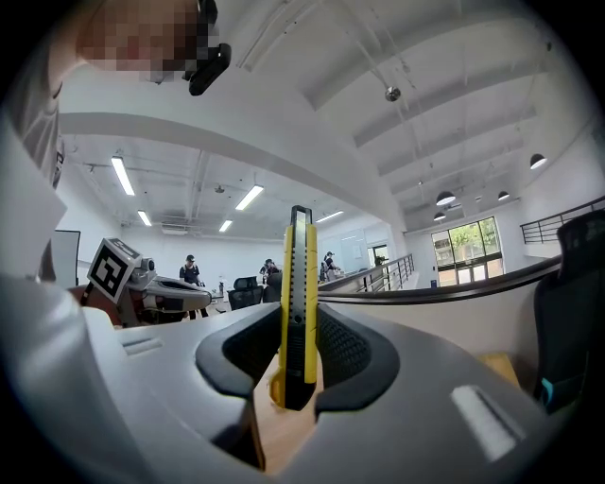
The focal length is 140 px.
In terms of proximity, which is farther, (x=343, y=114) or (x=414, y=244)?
(x=414, y=244)

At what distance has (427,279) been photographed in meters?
5.087

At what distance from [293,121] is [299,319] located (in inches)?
80.08

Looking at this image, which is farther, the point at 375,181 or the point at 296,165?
the point at 375,181

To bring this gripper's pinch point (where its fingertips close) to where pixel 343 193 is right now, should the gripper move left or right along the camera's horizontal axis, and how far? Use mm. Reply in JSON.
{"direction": "right", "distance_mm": 614}

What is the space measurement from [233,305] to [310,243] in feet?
6.536

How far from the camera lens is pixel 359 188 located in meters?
2.369

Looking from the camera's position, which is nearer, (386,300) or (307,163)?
(386,300)

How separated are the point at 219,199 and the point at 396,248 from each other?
628.3 cm

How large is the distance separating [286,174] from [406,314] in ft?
4.997

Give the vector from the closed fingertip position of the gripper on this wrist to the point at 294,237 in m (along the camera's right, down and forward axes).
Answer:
(0.001, -0.054, 0.009)

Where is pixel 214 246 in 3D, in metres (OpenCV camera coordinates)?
(-3.733, 0.310, 5.497)

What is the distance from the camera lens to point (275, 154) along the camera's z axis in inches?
45.84

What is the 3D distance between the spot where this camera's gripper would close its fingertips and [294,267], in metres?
0.031

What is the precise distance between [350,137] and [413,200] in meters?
4.597

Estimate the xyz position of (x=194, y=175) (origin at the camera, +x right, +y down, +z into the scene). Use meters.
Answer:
(-2.607, -1.535, 2.804)

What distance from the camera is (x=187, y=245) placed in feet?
16.094

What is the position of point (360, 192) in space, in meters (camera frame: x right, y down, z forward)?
(1.032, -0.826, 2.369)

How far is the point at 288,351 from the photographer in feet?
0.295

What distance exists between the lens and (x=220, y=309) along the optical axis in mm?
1854

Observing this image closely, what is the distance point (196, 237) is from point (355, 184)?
20.044 ft

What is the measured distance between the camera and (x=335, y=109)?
81.08 inches

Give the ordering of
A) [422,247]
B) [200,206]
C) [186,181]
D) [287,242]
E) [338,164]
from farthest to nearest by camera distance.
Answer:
1. [422,247]
2. [200,206]
3. [186,181]
4. [338,164]
5. [287,242]

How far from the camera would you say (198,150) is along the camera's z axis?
85.75 inches

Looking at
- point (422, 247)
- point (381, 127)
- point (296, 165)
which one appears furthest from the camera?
point (422, 247)

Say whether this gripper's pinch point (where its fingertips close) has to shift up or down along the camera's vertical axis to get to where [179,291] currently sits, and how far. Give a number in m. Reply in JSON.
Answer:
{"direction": "down", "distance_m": 0.030}

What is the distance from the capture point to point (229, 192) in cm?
393.6
